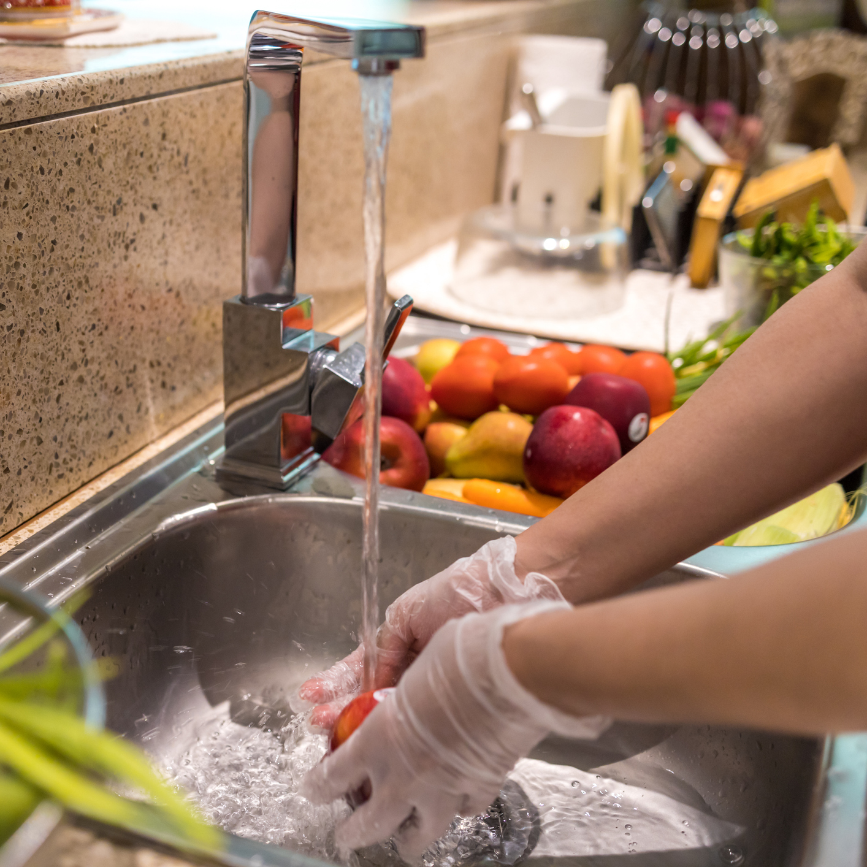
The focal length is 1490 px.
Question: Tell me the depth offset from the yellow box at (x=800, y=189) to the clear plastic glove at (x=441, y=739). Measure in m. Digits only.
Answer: -0.768

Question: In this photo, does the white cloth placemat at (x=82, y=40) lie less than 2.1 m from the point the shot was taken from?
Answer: Yes

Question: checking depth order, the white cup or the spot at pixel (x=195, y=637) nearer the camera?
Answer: spot at pixel (x=195, y=637)

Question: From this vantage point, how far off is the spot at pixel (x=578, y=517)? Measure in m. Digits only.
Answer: 0.887

